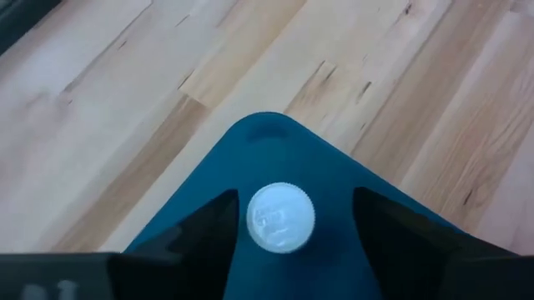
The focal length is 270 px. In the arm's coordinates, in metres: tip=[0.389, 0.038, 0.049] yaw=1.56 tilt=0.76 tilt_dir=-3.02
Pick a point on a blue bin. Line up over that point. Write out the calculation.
Blue bin: at (275, 142)
Going straight down, the gripper lands at: (294, 199)
Gap right in the picture ≈ -0.007 m
Gap up in the picture ≈ 0.025 m
Picture right, in the arm's axes = (cos(yaw), sin(yaw)) = (cos(1.56), sin(1.56)) = (0.011, 1.000)
Picture up, in the arm's axes = (-sin(yaw), cos(yaw)) = (-1.000, 0.011)
Move = gap right * picture right + gap up * picture up = -0.007 * (0.011, 1.000) + 0.025 * (-1.000, 0.011) = (-0.025, -0.007) m
Target = tip + move = (0.389, 0.038) + (-0.025, -0.007) = (0.364, 0.031) m
Distance to move = sqrt((-0.025)^2 + (-0.007)^2) = 0.026 m
Lined up before the move (within 0.02 m)? 0.026 >= 0.02, so no
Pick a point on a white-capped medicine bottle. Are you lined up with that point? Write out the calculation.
White-capped medicine bottle: at (280, 217)
Going straight down, the gripper lands at: (294, 199)
Gap right in the picture ≈ -0.006 m
Gap up in the picture ≈ -0.008 m
Picture right, in the arm's axes = (cos(yaw), sin(yaw)) = (cos(1.56), sin(1.56)) = (0.011, 1.000)
Picture up, in the arm's axes = (-sin(yaw), cos(yaw)) = (-1.000, 0.011)
Move = gap right * picture right + gap up * picture up = -0.006 * (0.011, 1.000) + (-0.008) * (-1.000, 0.011) = (0.008, -0.006) m
Target = tip + move = (0.389, 0.038) + (0.008, -0.006) = (0.397, 0.032) m
Distance to move = sqrt(0.008^2 + (-0.006)^2) = 0.010 m
Lined up (within 0.02 m)? 0.010 < 0.02, so yes
